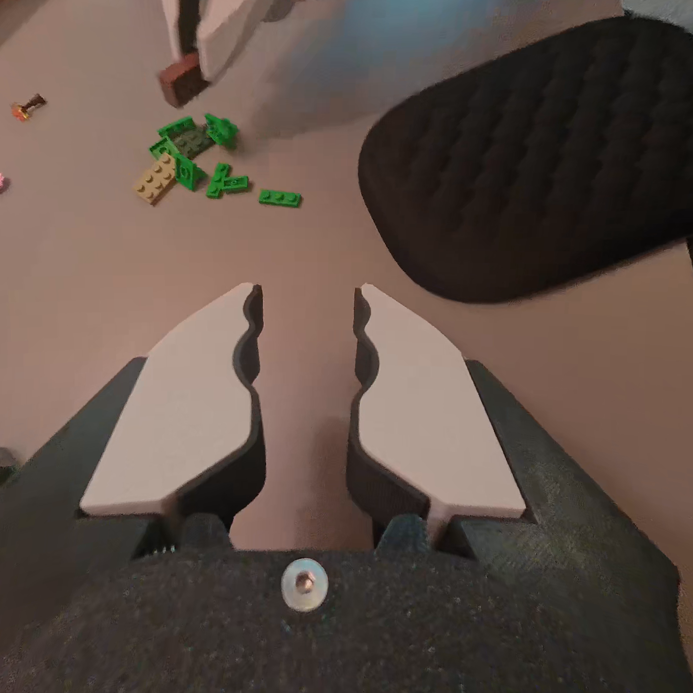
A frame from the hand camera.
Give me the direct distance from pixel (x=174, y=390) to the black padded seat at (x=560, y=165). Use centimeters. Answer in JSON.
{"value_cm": 19.5}
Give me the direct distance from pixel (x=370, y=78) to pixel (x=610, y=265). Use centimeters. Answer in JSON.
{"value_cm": 17.6}
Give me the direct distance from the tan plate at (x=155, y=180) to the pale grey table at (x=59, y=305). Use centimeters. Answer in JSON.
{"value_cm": 9.4}
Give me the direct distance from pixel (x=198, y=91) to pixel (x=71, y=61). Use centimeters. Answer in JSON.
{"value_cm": 17.8}
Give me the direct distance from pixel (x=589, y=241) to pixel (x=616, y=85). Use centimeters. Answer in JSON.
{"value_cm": 8.9}
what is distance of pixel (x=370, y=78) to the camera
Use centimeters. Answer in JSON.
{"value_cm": 23.6}
